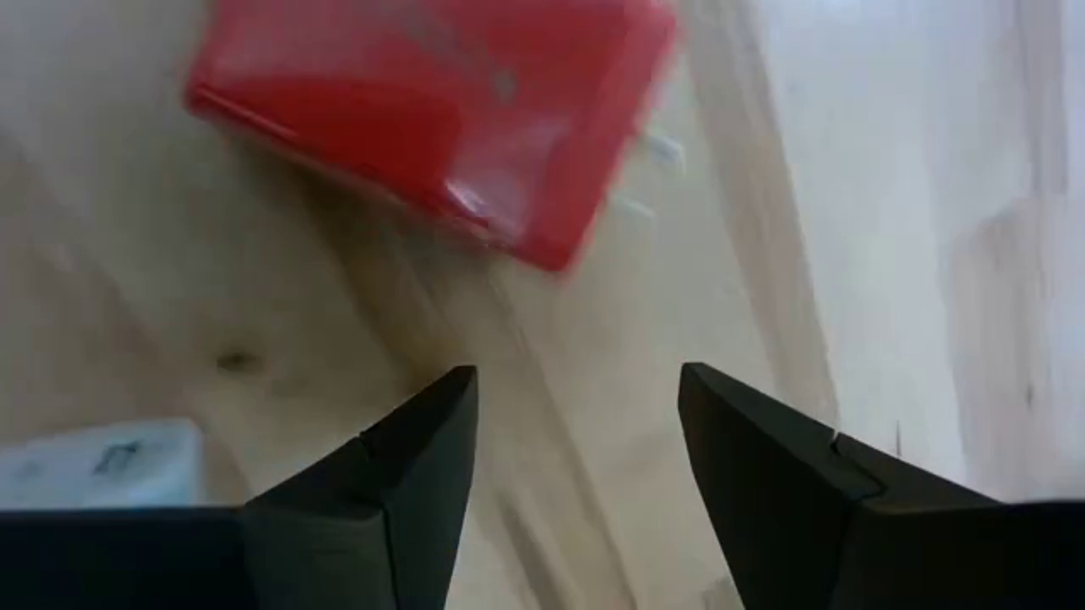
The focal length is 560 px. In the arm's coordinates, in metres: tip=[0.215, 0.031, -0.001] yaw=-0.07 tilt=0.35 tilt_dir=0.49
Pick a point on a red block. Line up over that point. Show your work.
Red block: at (453, 100)
Going straight down, the gripper lands at: (570, 376)
Offset right in the picture ≈ -0.030 m
Offset up in the picture ≈ 0.050 m
Picture right, in the arm's axes = (cos(yaw), sin(yaw)) = (cos(-0.07), sin(-0.07)) = (0.998, -0.070)
Picture up, in the arm's axes = (-sin(yaw), cos(yaw)) = (0.070, 0.998)
Move = offset right · picture right + offset up · picture up = -0.030 · (0.998, -0.070) + 0.050 · (0.070, 0.998) = (-0.026, 0.052) m
Goal = tip + move = (0.215, 0.031) + (-0.026, 0.052) = (0.189, 0.083) m
Distance to move = √((-0.026)² + 0.052²) = 0.058 m
Lined up before the move (within 0.02 m)? 0.058 ≥ 0.02, so no
